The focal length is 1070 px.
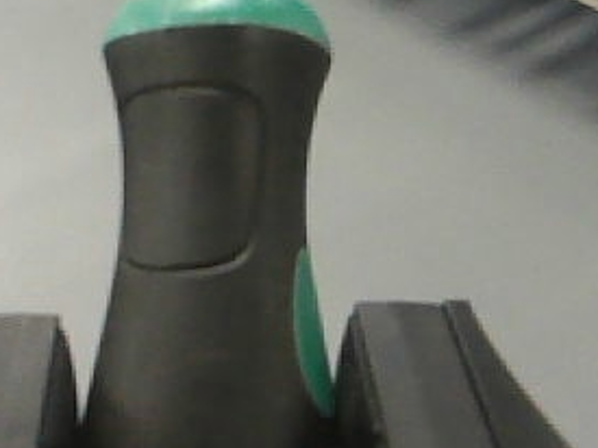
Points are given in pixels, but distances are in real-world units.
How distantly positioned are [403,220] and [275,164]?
1630 mm

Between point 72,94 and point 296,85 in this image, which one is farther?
point 72,94

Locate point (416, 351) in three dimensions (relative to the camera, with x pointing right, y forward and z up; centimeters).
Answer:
(1.1, 10.5, -1.2)

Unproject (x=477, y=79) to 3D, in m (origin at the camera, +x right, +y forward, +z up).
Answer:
(0.333, 2.026, 0.272)

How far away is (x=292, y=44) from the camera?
113 mm

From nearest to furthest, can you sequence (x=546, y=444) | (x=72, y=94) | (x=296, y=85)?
(x=546, y=444) → (x=296, y=85) → (x=72, y=94)

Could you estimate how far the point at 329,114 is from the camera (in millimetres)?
1936

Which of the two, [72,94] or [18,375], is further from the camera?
[72,94]

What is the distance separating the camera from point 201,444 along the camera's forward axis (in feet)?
0.341

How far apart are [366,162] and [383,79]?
25.3cm

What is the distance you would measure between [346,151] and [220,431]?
5.807 ft

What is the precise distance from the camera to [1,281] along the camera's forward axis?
1621mm

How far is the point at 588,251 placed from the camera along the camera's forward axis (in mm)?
1691

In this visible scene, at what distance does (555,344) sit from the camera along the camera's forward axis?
155.2cm

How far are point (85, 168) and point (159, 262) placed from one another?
175.4cm

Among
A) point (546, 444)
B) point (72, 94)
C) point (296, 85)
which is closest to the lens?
point (546, 444)

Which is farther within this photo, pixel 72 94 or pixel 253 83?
pixel 72 94

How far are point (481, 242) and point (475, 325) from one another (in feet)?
5.292

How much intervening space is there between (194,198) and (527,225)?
5.460ft

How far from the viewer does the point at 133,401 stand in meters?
0.105

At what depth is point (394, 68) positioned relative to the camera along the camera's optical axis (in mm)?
2050

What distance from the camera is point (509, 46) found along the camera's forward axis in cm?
211.0

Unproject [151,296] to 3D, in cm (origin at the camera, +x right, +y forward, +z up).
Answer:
(-1.5, 10.7, -0.7)
